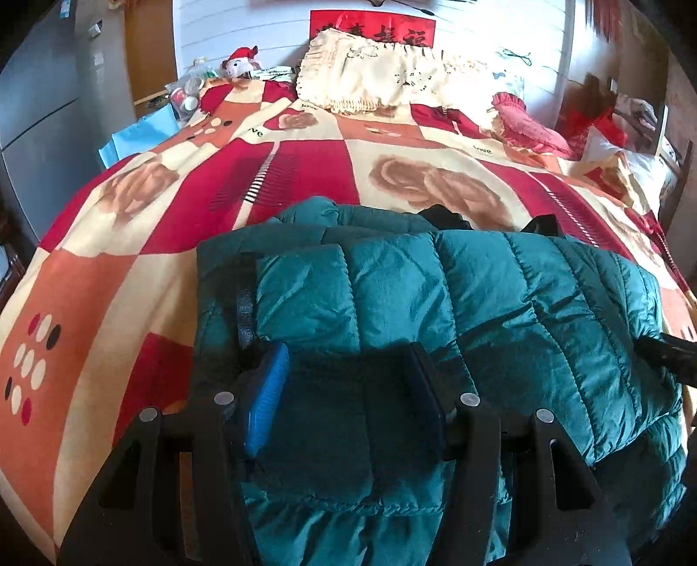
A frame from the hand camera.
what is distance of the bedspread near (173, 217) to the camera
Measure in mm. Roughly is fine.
It's roughly 277mm from the lens.
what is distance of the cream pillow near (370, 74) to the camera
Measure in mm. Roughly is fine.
It's roughly 678mm from the lens.
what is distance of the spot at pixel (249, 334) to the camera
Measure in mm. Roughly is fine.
It's roughly 114mm from the lens.
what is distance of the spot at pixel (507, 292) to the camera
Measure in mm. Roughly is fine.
It's roughly 118mm from the lens.
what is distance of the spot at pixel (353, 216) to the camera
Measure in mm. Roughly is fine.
It's roughly 212mm from the lens.
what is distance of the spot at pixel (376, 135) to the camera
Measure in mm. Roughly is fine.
It's roughly 507mm from the lens.
